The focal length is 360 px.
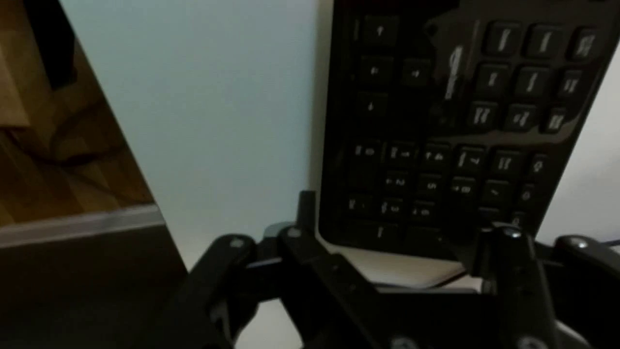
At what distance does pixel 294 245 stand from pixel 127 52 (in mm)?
160

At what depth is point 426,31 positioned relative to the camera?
0.172m

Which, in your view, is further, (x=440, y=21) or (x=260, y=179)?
(x=260, y=179)

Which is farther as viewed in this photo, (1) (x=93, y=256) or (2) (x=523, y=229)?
(1) (x=93, y=256)

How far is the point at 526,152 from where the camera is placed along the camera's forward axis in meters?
0.193

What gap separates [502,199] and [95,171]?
120.8 cm

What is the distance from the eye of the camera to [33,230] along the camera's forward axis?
115.4 cm

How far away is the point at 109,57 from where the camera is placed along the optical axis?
203 mm

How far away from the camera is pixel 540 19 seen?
16.5 cm

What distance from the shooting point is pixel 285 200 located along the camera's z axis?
0.241 meters

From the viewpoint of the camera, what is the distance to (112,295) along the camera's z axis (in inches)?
31.69

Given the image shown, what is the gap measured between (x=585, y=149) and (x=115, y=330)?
82.1 cm

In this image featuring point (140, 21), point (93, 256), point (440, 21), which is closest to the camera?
point (440, 21)

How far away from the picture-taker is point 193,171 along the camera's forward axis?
0.235 meters

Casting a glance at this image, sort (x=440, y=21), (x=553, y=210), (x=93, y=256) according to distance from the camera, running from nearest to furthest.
(x=440, y=21), (x=553, y=210), (x=93, y=256)

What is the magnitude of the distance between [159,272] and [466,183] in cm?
80.5

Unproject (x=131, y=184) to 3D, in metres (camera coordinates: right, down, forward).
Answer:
(-0.579, 0.029, 1.135)

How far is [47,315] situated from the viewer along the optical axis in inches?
31.48

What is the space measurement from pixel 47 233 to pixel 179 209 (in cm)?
114.4

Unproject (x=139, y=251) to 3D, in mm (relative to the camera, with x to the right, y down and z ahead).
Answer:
(-449, 196, 919)

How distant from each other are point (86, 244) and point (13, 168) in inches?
15.42

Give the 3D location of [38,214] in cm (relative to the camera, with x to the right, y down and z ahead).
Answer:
(-93.2, 13.2, 120.9)

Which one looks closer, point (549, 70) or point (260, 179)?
point (549, 70)
